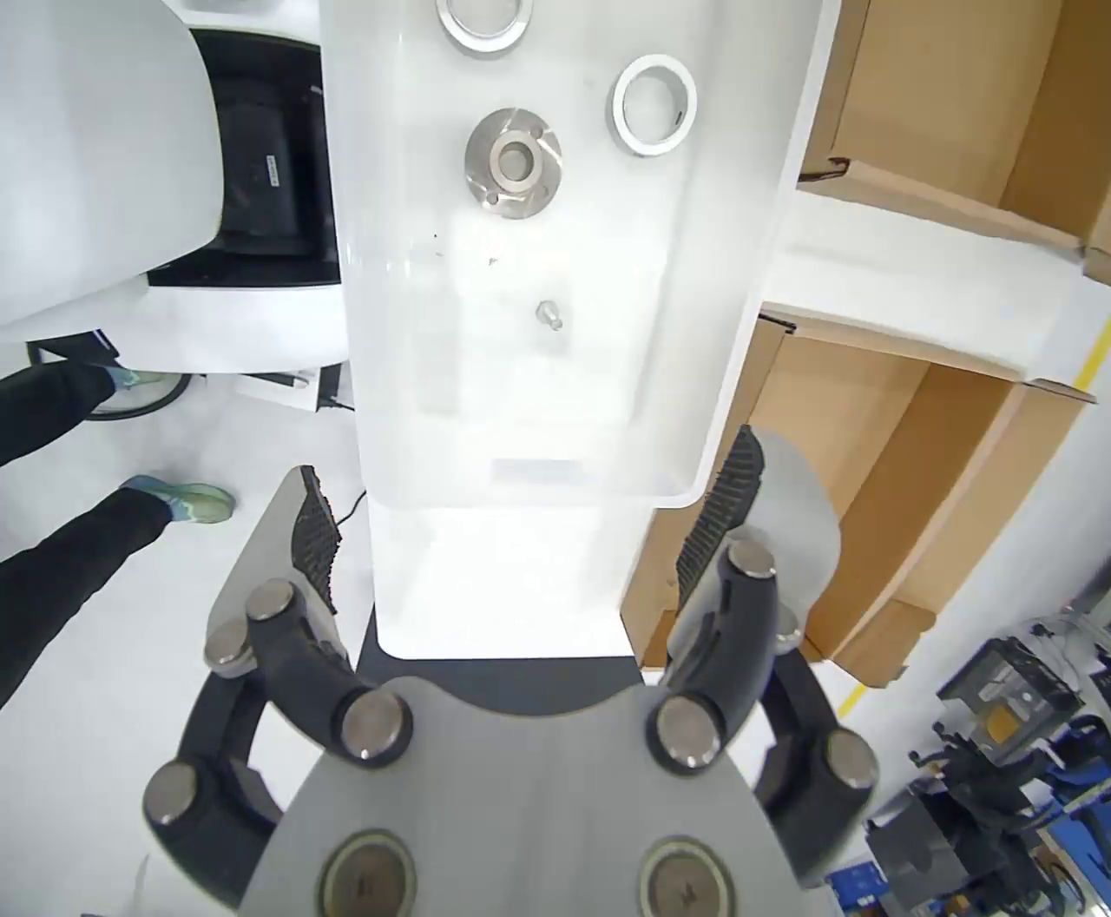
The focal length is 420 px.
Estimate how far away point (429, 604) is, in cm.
40.8
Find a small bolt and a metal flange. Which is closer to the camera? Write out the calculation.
Small bolt: pixel (548, 315), depth ≈ 28.7 cm
Metal flange: pixel (512, 164), depth ≈ 22.7 cm
Compare the depths: 22.7 < 28.7
Answer: metal flange
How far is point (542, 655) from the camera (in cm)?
45.9
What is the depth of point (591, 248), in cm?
27.0
